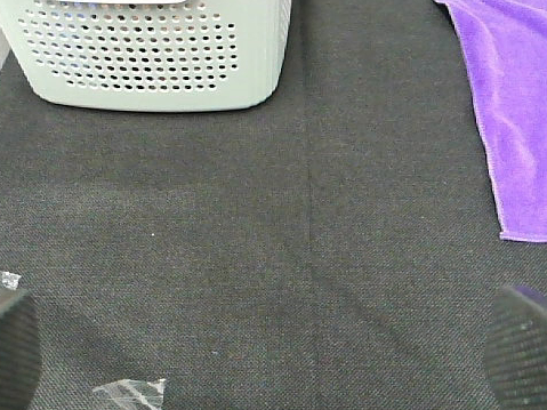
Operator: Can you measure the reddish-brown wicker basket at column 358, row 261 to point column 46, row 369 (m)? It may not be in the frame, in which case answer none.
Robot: none
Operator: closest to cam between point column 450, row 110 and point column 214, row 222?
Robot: Point column 214, row 222 is closer.
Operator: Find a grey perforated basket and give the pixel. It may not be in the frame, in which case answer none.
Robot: column 163, row 45
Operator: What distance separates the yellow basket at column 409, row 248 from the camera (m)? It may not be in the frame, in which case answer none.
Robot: none
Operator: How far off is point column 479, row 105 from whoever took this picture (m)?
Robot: It's about 0.51 m away.
